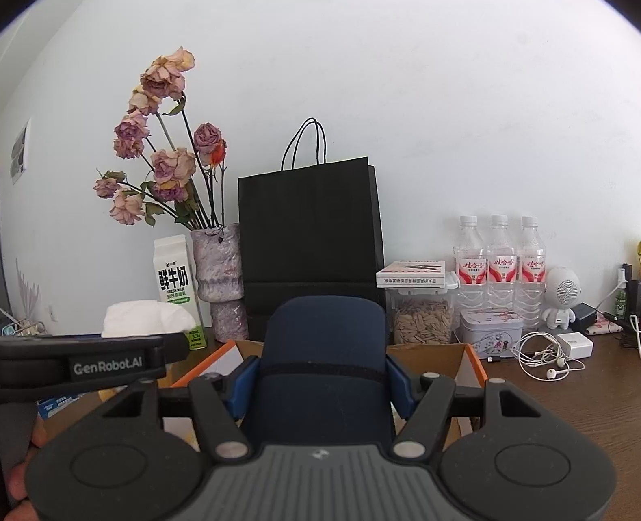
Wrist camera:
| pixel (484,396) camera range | 7.5 cm |
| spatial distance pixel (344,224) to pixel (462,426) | 34.2 cm |
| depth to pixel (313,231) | 50.9 cm |
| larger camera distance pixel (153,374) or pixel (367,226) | pixel (367,226) |
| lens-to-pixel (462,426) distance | 26.6 cm |
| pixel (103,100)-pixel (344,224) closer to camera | pixel (344,224) |
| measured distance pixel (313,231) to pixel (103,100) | 98.1 cm |
